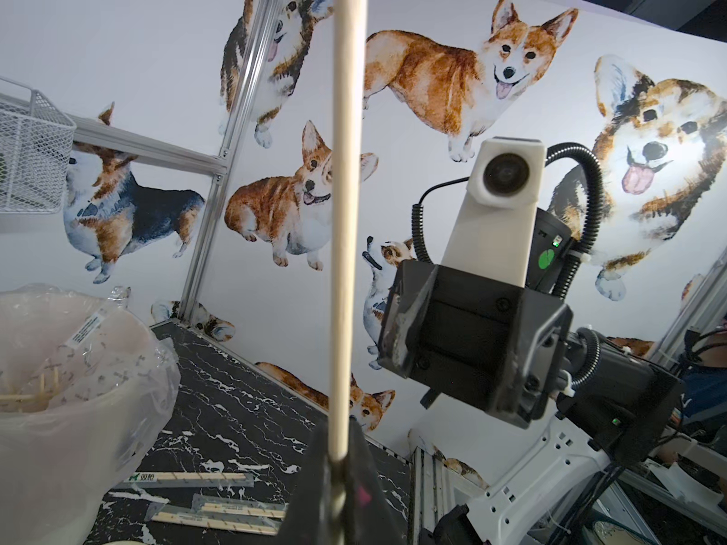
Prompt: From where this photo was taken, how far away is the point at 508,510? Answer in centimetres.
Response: 42.3cm

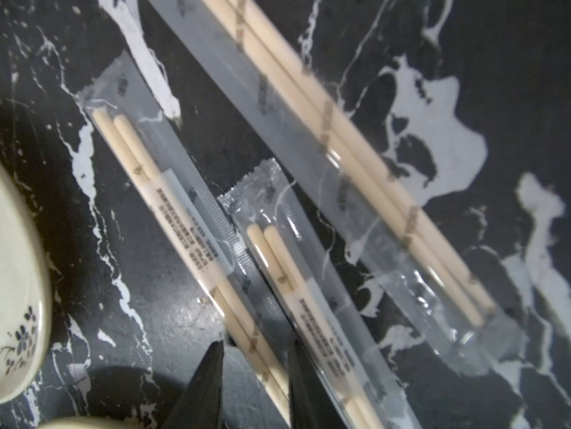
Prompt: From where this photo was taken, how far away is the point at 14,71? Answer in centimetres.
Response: 8.1cm

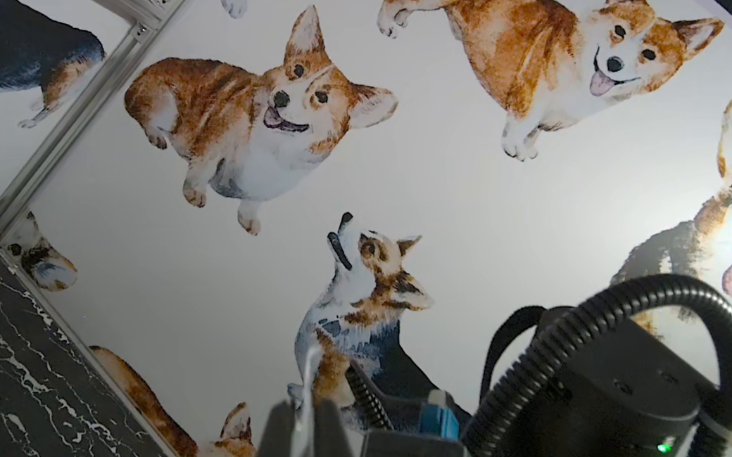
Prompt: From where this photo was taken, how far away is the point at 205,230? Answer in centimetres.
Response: 72.8cm

